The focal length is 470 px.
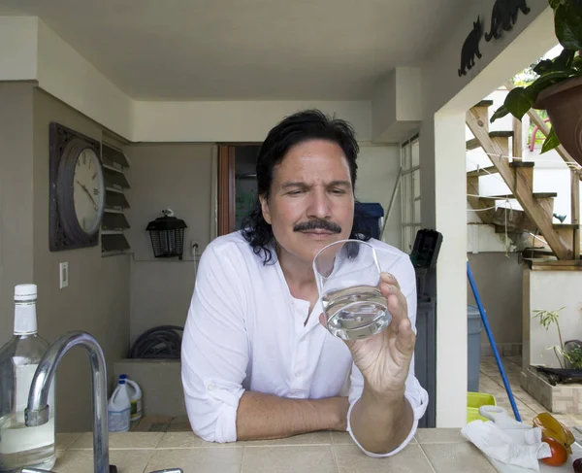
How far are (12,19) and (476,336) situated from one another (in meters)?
3.37

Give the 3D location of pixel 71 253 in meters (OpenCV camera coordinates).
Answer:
(-1.23, 0.09, 2.63)

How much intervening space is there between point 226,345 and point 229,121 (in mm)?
2741

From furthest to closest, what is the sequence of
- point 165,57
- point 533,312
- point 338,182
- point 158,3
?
point 533,312 → point 165,57 → point 158,3 → point 338,182

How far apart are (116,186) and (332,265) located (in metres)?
3.11

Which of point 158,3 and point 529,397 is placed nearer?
point 158,3

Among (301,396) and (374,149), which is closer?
(301,396)

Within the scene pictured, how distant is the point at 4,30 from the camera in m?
2.17

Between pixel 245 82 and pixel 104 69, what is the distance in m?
0.89

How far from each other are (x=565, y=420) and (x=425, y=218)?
1.80m

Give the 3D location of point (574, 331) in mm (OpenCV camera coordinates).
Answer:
(2312, 775, 3812)

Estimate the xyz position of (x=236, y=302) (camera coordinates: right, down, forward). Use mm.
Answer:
(-141, 169, 1202)

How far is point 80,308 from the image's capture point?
2.78 m

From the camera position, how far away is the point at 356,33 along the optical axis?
2.38 m

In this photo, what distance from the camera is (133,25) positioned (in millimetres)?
2270

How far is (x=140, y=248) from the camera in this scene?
12.2 feet

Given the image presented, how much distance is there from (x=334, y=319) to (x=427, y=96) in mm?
2419

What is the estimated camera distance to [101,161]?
2.98 metres

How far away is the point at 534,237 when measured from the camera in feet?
14.5

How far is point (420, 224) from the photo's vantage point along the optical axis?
10.3 feet

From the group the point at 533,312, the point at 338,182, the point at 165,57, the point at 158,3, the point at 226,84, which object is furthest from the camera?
the point at 533,312

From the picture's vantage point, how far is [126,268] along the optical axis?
12.1 feet

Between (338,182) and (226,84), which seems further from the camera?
(226,84)
